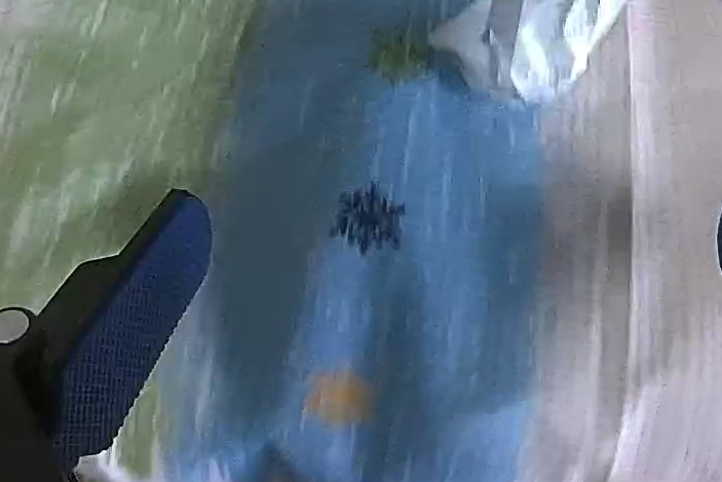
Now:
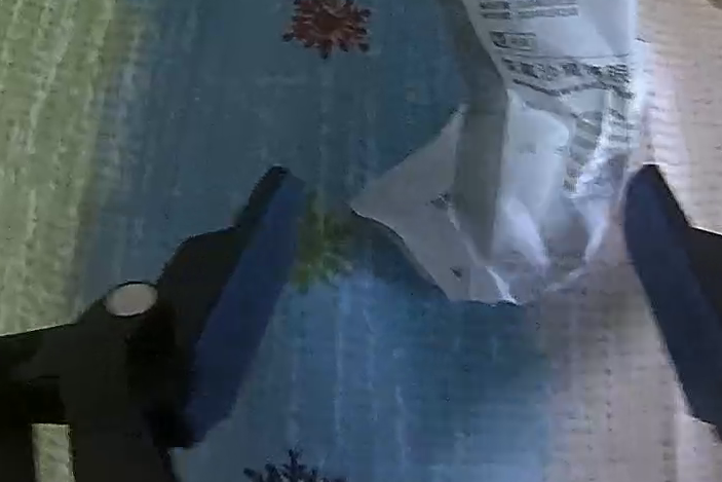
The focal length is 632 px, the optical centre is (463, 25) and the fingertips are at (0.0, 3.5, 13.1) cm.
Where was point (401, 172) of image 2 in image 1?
[461, 19]
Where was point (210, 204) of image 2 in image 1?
[335, 38]
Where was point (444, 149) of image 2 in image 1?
[487, 3]
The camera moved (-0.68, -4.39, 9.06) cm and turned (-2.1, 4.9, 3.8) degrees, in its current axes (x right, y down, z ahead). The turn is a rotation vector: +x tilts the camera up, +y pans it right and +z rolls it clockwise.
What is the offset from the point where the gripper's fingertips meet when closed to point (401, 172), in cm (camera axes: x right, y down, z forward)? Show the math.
In image 1: (461, 19)
Lens distortion: small
Without the rotation = (461, 19) rotated by (2.1, -4.9, -3.8) degrees = (406, -2)
Disparity in y = -2 - 172 = -174 px
Pixels from centre = -2 - 25 = -27 px
Depth = (focal length × move down - pixels from centre × move ahead) / disparity = (632 × (-4.39) - (-27) × 9.06) / (-174) = (-2774.48 - (-244.62)) / (-174) = -2529.86 / (-174) = 14.5 cm
Right of the camera = (x - centre x) × depth / focal length = (401 - 463) × 14.5 / 632 = -1.4 cm
Down from the camera = (y - centre y) × depth / focal length = (172 - 25) × 14.5 / 632 = 3.4 cm
From the fingertips = (right, down, depth) - fingertips = (-1.4, 3.4, 14.5) - (0.0, 3.5, 13.1) = (-1.4, -0.1, 1.4) cm
Between the fingers? maybe
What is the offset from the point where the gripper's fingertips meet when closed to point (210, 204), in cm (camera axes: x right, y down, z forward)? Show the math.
In image 1: (335, 38)
Lens distortion: too large to triangulate
Depth ≈ 13.8 cm
Right of the camera ≈ -6.1 cm
Down from the camera ≈ 4.3 cm
From the fingertips = (right, down, depth) - fingertips = (-6.1, 4.3, 13.8) - (0.0, 3.5, 13.1) = (-6.1, 0.8, 0.7) cm
Between the fingers? no
